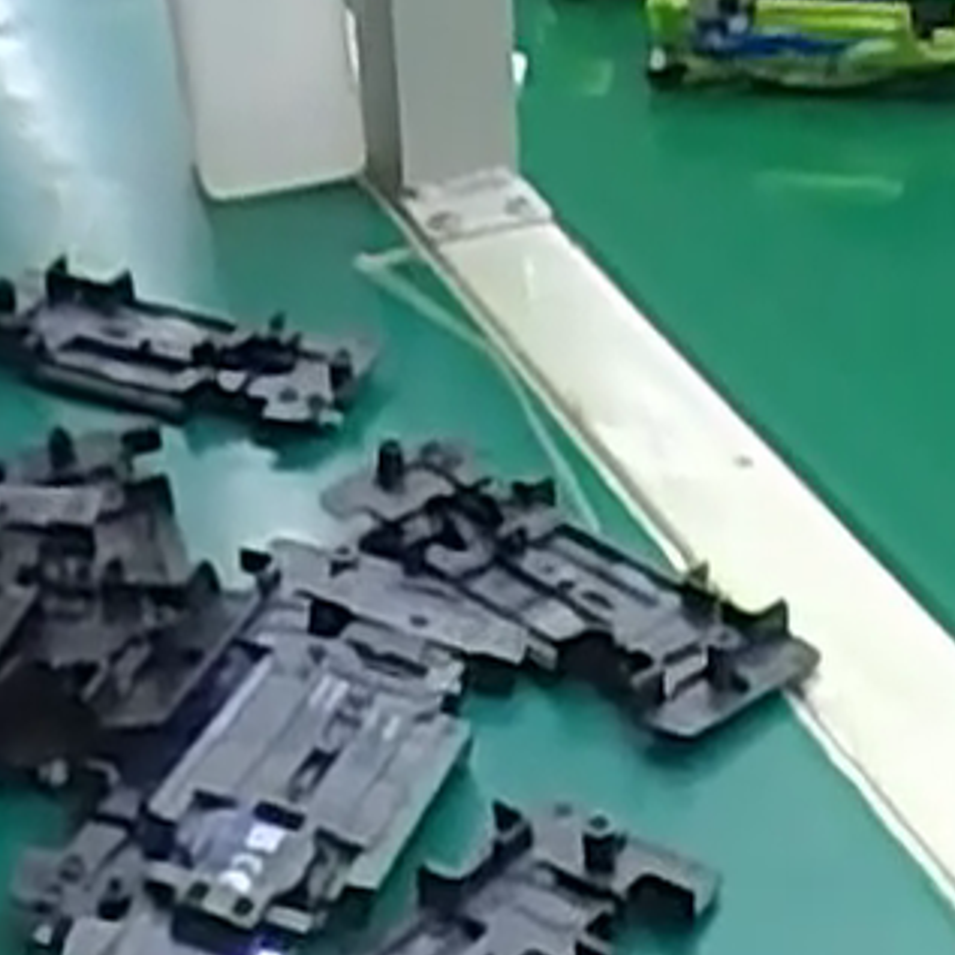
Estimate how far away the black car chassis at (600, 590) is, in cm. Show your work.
Opposite edges: (350, 477), (770, 696)
Actual size ≈ 10.8 cm
Size in pixels = √((770 − 350)² + (696 − 477)²) = 474 px
Focal length ≈ 2240 px
Depth = focal length × actual size / size in pixels = 2240 × 10.8 / 474 = 51.0 cm
